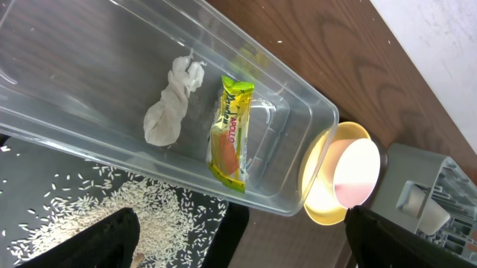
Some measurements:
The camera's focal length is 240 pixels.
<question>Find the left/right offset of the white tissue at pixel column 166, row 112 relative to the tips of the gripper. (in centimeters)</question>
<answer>left: 7.5 cm</answer>
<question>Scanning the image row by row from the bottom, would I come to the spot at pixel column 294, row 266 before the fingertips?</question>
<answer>yes</answer>
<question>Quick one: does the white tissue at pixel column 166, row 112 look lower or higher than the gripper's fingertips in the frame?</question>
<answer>higher</answer>
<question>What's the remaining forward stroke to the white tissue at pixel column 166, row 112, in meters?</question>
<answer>about 0.161 m</answer>
